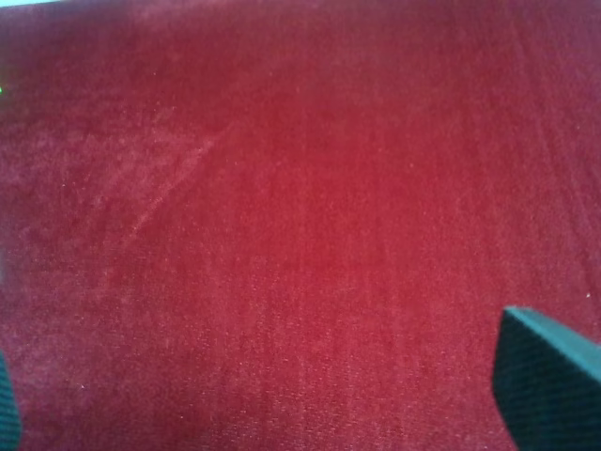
Of the point at (70,70) and the point at (480,393), the one farther from the camera is the point at (70,70).
Taking depth into account, the point at (382,416) and the point at (70,70) are 42.5 centimeters apart.
Of the point at (177,296) and the point at (382,416), the one sitting further away is the point at (177,296).
Between the point at (453,194) and the point at (30,405), the more distant from the lens is the point at (453,194).
From where the picture was taken, the point at (484,342) is about 36.9 centimeters away.
Straight-line distance, the point at (453,194) to the point at (177,296): 21.5 centimeters.
